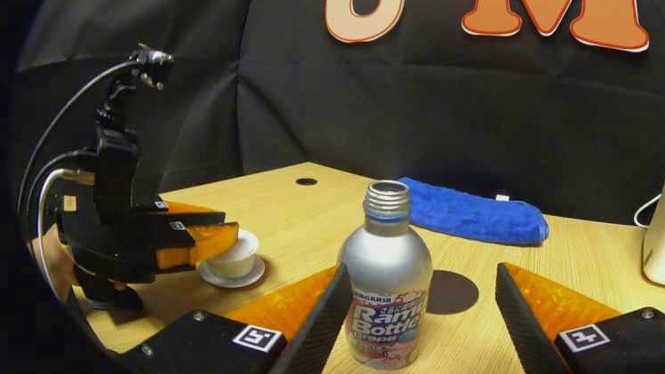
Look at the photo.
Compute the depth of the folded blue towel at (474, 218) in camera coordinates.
around 40.4 cm
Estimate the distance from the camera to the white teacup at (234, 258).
around 28.7 cm
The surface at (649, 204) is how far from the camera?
around 26.0 cm
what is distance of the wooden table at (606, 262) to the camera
around 25.1 cm
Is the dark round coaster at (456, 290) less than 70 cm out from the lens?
yes
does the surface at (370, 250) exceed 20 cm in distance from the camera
no
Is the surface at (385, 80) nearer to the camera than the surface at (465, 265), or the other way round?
the surface at (465, 265)
